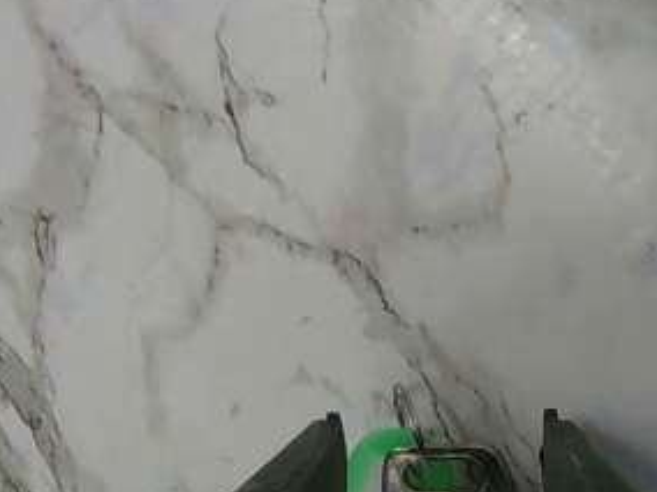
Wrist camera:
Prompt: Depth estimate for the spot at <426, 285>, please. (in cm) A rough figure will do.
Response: Maybe 16 cm.

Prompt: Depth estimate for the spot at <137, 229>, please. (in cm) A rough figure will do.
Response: Maybe 21 cm.

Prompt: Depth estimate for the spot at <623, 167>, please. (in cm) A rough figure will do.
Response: Maybe 13 cm.

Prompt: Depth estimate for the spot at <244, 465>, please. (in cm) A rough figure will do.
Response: Maybe 19 cm.

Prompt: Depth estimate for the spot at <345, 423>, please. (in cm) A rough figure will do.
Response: Maybe 18 cm.

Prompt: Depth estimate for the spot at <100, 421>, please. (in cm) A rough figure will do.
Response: Maybe 22 cm.

